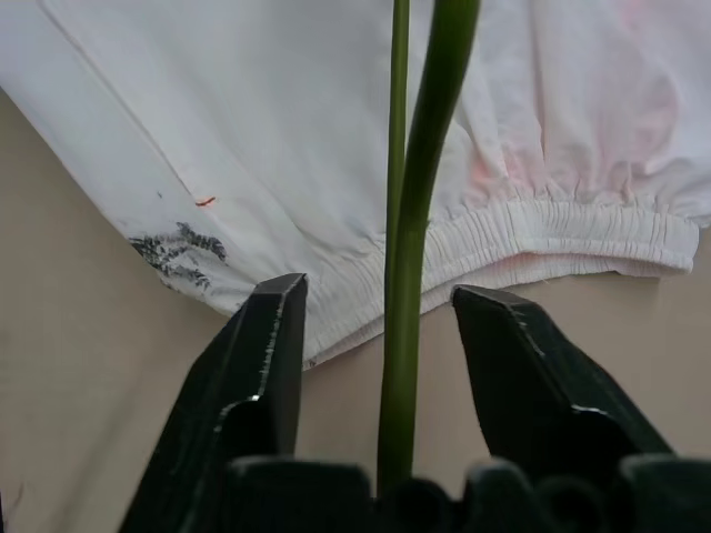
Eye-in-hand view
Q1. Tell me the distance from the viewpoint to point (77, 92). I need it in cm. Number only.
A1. 15.4

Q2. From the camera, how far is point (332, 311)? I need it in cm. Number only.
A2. 16.7

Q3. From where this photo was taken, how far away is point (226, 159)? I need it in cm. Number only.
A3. 17.8

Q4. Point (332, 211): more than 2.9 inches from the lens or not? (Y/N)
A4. Y

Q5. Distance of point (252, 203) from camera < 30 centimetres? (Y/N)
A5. Y

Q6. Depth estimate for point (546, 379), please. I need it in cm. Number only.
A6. 6.4

